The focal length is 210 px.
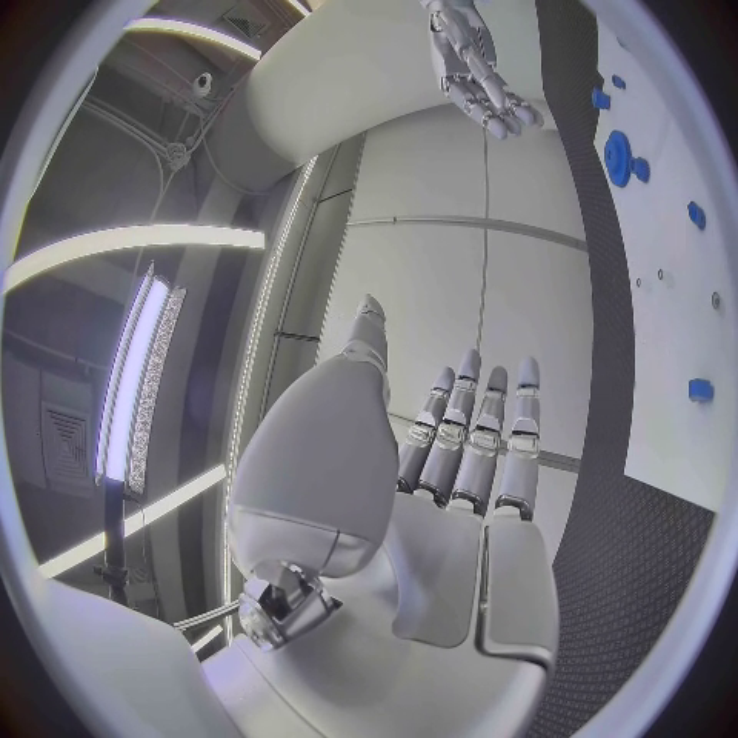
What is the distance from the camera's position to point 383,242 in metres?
1.08

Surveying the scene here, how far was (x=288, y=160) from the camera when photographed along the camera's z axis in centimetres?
131.4

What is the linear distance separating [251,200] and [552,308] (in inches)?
101.00

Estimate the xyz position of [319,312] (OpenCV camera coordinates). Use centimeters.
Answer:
(-48.6, -42.3, 181.1)

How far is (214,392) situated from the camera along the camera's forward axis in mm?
1632

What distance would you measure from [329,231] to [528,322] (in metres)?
1.79

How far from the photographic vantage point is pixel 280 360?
203.6 centimetres

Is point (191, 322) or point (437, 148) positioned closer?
point (437, 148)

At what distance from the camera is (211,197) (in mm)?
1344

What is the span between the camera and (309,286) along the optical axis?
1.91 m

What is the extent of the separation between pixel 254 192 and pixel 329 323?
158.5cm

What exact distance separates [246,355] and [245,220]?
44.65 inches

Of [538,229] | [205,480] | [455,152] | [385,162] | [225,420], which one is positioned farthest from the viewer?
[225,420]

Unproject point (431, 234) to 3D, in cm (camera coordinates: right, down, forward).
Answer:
(29.8, -56.4, 96.1)

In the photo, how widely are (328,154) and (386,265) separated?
1.86m

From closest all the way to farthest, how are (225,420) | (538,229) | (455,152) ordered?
(538,229), (455,152), (225,420)

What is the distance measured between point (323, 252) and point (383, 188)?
926 mm

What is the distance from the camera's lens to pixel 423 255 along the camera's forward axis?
975 mm

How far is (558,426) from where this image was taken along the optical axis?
2.143 feet

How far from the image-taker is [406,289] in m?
1.01

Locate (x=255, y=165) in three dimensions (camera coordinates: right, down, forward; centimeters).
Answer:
(-99.8, -141.0, 128.7)

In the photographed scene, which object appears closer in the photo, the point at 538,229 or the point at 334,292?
the point at 538,229

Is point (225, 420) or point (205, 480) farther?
point (225, 420)
